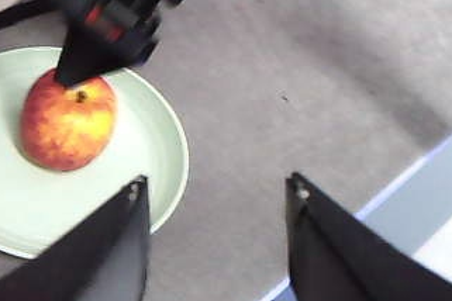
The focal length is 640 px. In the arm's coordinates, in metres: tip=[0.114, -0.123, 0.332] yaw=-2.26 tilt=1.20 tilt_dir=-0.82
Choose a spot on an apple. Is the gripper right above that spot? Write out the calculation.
Apple: pixel (65, 121)
Spot straight below the gripper: below the picture
Offset right in the picture: about -0.032 m
Offset up in the picture: about 0.237 m
Picture right, in the arm's axes = (cos(yaw), sin(yaw)) = (cos(-2.26), sin(-2.26)) = (-0.636, -0.772)
Picture up, in the arm's axes = (-sin(yaw), cos(yaw)) = (0.772, -0.636)
Move = offset right * picture right + offset up * picture up = -0.032 * (-0.636, -0.772) + 0.237 * (0.772, -0.636) = (0.203, -0.126) m
Target = tip + move = (0.114, -0.123) + (0.203, -0.126) = (0.317, -0.249) m
Length of the move = sqrt(0.203^2 + (-0.126)^2) = 0.239 m
Lined up (within 0.02 m)? 0.239 >= 0.02, so no
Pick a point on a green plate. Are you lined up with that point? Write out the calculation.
Green plate: pixel (16, 206)
Spot straight below the gripper: below the picture
Offset right in the picture: about -0.052 m
Offset up in the picture: about 0.202 m
Picture right, in the arm's axes = (cos(yaw), sin(yaw)) = (cos(-2.26), sin(-2.26)) = (-0.636, -0.772)
Picture up, in the arm's axes = (-sin(yaw), cos(yaw)) = (0.772, -0.636)
Move = offset right * picture right + offset up * picture up = -0.052 * (-0.636, -0.772) + 0.202 * (0.772, -0.636) = (0.189, -0.088) m
Target = tip + move = (0.114, -0.123) + (0.189, -0.088) = (0.303, -0.211) m
Length of the move = sqrt(0.189^2 + (-0.088)^2) = 0.208 m
Lined up (within 0.02 m)? 0.208 >= 0.02, so no
